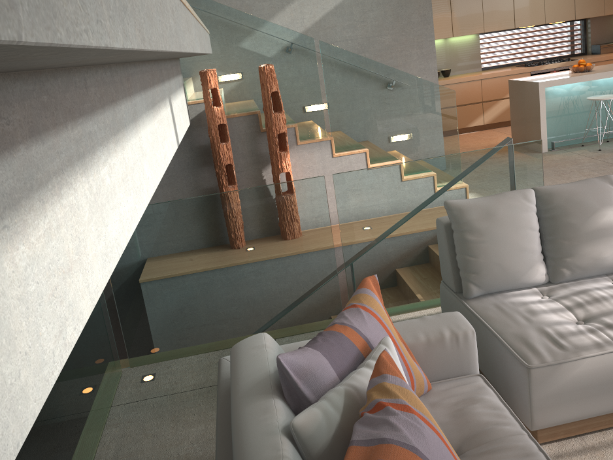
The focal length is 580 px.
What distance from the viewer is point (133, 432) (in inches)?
118

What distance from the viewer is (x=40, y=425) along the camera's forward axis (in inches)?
90.0

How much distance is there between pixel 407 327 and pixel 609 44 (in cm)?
919

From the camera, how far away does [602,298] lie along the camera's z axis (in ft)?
8.95

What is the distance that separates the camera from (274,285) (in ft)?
11.7

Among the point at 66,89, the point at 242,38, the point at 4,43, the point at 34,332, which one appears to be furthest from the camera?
the point at 242,38

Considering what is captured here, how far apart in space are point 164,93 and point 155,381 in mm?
1702

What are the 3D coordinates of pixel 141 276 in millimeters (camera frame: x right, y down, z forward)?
(-966, 270, 3437)

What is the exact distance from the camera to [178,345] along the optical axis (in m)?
3.60

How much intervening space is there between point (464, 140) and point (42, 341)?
830cm

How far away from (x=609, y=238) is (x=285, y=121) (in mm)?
2999

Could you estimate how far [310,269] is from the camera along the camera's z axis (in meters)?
3.57

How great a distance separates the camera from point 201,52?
112 inches

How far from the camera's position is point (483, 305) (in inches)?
113

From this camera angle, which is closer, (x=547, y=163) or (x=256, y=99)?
(x=256, y=99)

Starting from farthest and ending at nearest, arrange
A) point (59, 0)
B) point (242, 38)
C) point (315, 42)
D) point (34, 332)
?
point (315, 42), point (242, 38), point (34, 332), point (59, 0)

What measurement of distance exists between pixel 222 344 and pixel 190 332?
212 millimetres

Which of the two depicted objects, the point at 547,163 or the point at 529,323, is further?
the point at 547,163

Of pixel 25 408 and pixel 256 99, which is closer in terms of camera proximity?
pixel 25 408

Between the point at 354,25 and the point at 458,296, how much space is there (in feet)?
14.5

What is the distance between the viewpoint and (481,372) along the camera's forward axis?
298 centimetres

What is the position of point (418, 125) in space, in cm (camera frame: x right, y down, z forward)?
(110, -102, 557)

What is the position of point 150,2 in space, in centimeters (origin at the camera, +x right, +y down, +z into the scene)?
(-29, -42, 103)
